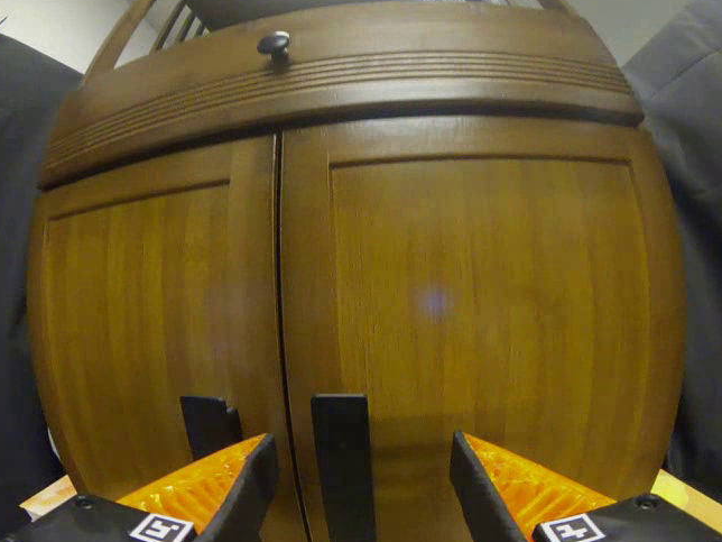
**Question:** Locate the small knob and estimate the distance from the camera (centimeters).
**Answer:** (274, 45), 20.3cm

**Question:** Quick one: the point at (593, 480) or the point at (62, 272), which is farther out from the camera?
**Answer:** The point at (62, 272).

